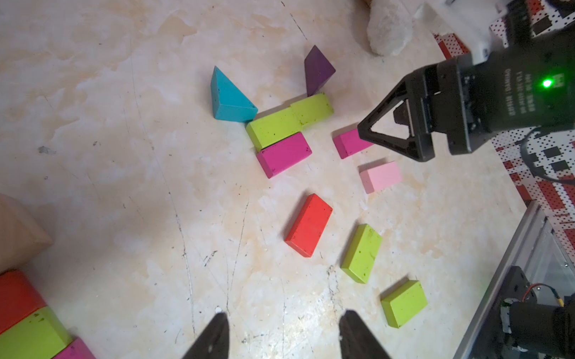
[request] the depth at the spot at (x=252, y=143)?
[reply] I'd say 10.5 in.
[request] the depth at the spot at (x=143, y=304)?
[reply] I'd say 7.4 in.
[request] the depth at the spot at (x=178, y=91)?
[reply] I'd say 9.8 in.
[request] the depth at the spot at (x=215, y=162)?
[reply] I'd say 9.6 in.
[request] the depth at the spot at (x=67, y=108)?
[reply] I'd say 7.9 in.
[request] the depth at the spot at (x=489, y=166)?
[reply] I'd say 19.0 in.
